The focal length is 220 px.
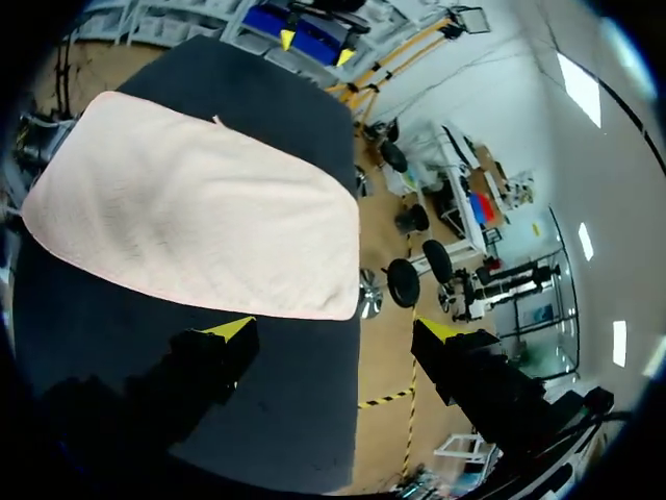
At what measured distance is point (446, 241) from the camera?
2634 millimetres

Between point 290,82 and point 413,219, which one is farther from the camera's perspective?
point 413,219

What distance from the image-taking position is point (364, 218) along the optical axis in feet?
5.595

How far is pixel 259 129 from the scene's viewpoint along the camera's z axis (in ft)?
1.362

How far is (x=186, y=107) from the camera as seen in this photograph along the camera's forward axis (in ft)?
1.008

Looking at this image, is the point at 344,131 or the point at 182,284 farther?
the point at 344,131

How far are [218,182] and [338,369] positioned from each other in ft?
1.290

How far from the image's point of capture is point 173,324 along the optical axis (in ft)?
0.718

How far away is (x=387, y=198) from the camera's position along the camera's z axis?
2025 mm

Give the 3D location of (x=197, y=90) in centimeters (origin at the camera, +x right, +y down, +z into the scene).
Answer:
(-32.8, -36.6, 32.9)

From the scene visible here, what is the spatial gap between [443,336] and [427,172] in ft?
8.754

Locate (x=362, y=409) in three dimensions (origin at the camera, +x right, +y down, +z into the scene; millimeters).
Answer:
(158, 1042, 1124)

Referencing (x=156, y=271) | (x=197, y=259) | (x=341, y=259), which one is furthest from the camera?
(x=341, y=259)

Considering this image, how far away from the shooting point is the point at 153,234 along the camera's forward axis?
22.9 centimetres

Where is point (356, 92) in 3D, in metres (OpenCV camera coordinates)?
(0.149, -1.270, 1.463)

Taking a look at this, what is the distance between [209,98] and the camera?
1.139 ft

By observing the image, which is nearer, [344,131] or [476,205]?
[344,131]

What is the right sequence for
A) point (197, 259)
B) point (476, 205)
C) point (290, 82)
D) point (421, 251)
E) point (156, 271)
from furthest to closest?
point (421, 251), point (476, 205), point (290, 82), point (197, 259), point (156, 271)

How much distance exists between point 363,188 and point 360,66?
1.207 m

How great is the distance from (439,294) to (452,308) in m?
0.349

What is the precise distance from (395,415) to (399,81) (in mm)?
2942

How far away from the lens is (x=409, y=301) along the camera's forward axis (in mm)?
1185

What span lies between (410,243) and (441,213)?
1.013m
